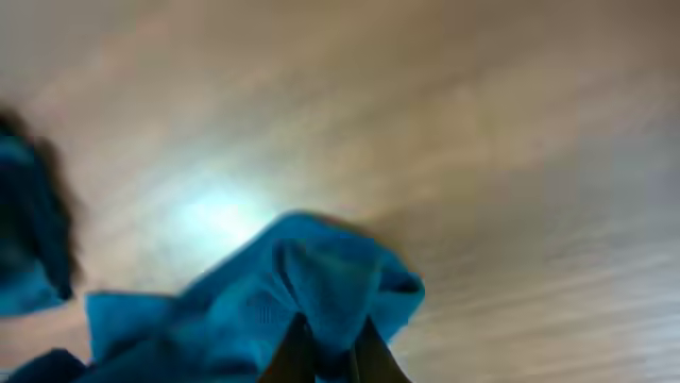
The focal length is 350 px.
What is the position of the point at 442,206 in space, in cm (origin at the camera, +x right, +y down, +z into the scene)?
(11.0, 1.7, 35.9)

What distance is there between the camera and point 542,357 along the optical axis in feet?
1.09

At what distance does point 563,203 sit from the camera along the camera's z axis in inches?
12.81

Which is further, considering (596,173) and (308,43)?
(308,43)

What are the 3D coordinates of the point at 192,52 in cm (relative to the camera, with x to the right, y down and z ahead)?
(-18.9, -18.1, 45.0)

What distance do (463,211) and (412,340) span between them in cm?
15.0

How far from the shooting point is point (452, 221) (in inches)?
14.04

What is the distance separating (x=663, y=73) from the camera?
30.1cm

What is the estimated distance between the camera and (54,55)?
0.52 meters

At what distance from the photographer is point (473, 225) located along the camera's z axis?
0.35 meters

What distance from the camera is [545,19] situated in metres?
0.33

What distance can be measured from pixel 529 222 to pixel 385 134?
0.17 metres

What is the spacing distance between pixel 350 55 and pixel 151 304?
16.41 inches

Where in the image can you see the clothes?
(319, 282)

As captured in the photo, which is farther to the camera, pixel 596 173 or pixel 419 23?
pixel 419 23

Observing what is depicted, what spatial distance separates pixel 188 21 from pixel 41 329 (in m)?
0.54

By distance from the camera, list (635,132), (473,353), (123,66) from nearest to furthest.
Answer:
(635,132) < (473,353) < (123,66)

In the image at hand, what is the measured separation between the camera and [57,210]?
53.2 centimetres
